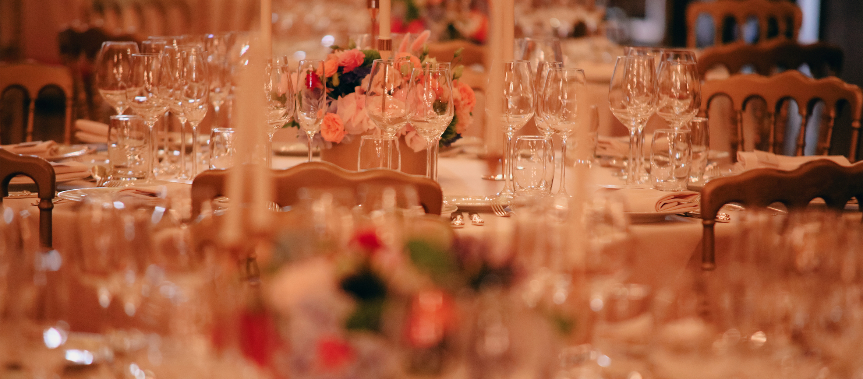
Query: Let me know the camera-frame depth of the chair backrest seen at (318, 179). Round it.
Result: 1.9m
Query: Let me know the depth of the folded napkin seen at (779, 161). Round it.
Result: 2.5m
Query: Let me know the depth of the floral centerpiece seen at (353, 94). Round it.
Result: 2.3m
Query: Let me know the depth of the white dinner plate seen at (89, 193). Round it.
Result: 2.2m
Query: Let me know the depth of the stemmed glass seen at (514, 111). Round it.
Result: 2.3m
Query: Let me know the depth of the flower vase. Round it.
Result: 2.4m
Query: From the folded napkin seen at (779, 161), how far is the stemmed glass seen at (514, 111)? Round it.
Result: 0.6m
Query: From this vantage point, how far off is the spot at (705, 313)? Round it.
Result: 1.5m
